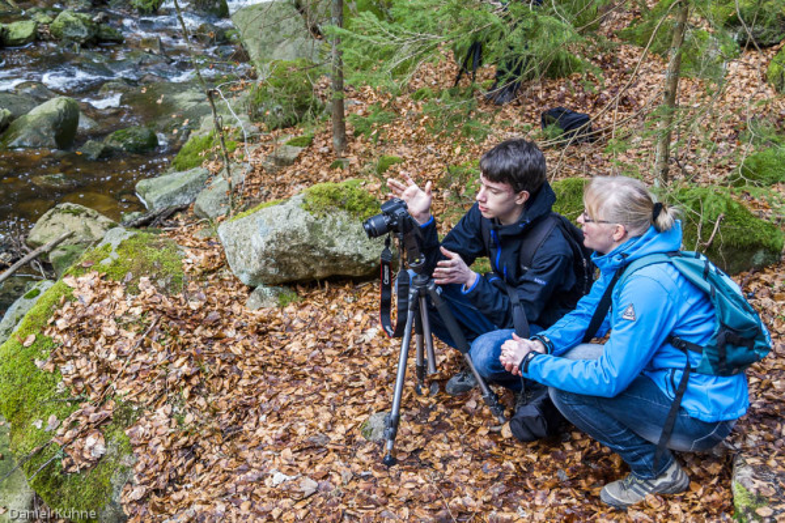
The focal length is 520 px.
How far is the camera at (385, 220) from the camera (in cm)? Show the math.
Edge pixels: (364, 231), (408, 211)
Physical size ≈ 29.1 cm
Apparent size = sqrt((408 - 364)^2 + (231 - 211)^2) = 48 px
Depth = focal length * physical size / apparent size = 520 * 29.1 / 48 = 315.2 cm
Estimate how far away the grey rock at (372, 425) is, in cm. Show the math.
Edge pixels: (375, 412), (375, 442)
Physical size ≈ 22.6 cm
Apparent size = 442 - 412 = 30 px
Depth = focal length * physical size / apparent size = 520 * 22.6 / 30 = 391.7 cm
